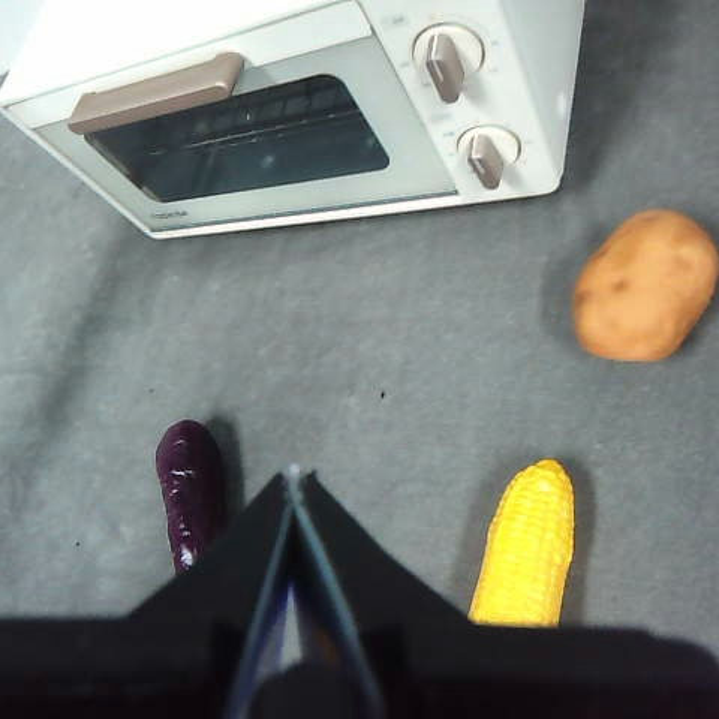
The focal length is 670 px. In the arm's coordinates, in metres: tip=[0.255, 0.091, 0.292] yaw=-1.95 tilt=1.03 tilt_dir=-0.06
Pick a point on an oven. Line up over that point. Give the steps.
Oven: pixel (289, 104)
Going straight down, the gripper lands at: (551, 685)
Offset right in the image: about -0.073 m
Offset up in the image: about 0.318 m
Image right, in the arm's axes = (cos(yaw), sin(yaw)) = (cos(-1.95), sin(-1.95)) = (-0.370, -0.929)
Image up, in the arm's axes = (-sin(yaw), cos(yaw)) = (0.929, -0.370)
Move = offset right * image right + offset up * image up = -0.073 * (-0.370, -0.929) + 0.318 * (0.929, -0.370) = (0.322, -0.050) m
New position = tip + move = (0.255, 0.091) + (0.322, -0.050) = (0.577, 0.041) m
Distance to move = sqrt(0.322^2 + (-0.050)^2) = 0.326 m
Lined up before moving (within 0.02 m)? 0.326 >= 0.02, so no
